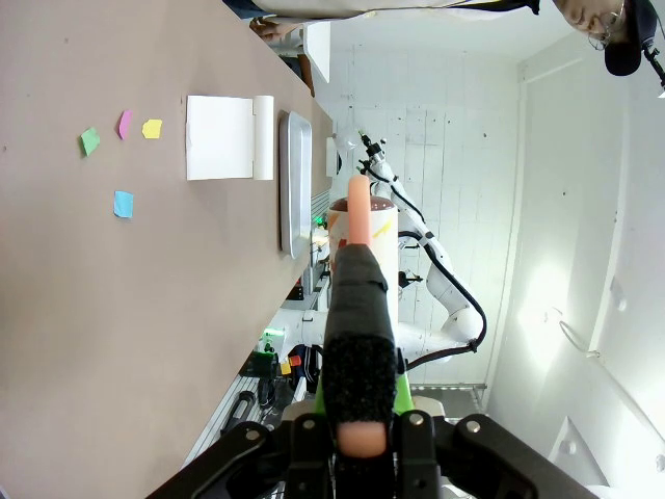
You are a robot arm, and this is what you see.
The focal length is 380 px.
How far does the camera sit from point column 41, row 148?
0.19 m

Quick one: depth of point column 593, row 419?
1.87 m

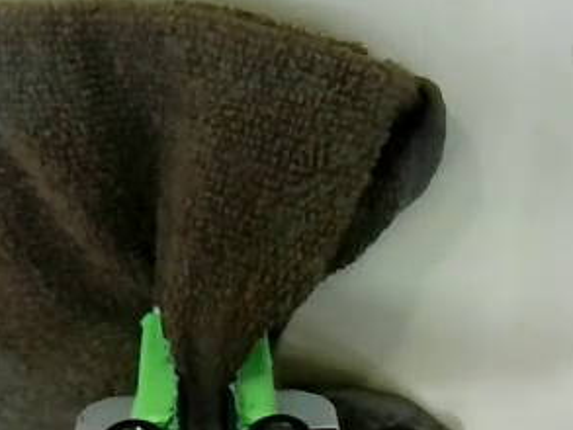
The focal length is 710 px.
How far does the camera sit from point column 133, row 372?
0.14 m

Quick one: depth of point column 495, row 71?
0.14 m

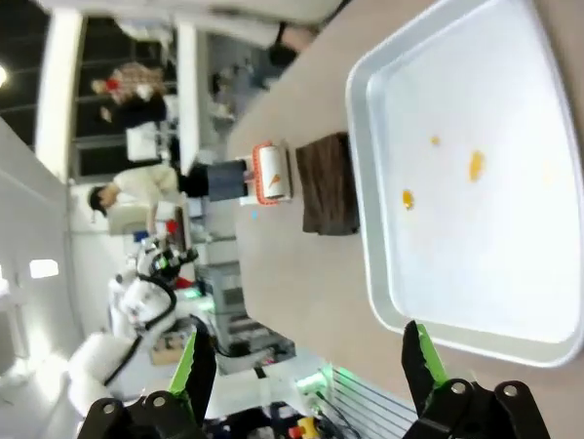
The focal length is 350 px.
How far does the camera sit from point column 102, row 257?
4.94 m

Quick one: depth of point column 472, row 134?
0.32 m

